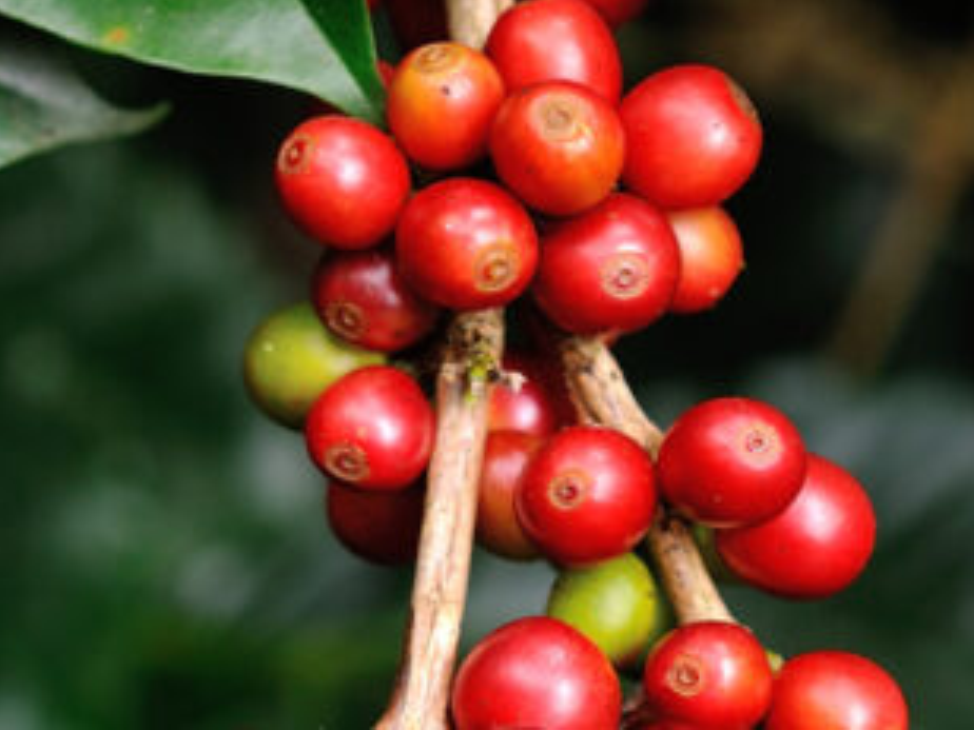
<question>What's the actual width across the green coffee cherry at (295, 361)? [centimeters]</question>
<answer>1.0 cm</answer>
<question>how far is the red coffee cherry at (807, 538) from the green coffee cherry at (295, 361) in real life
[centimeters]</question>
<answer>5.1 cm</answer>
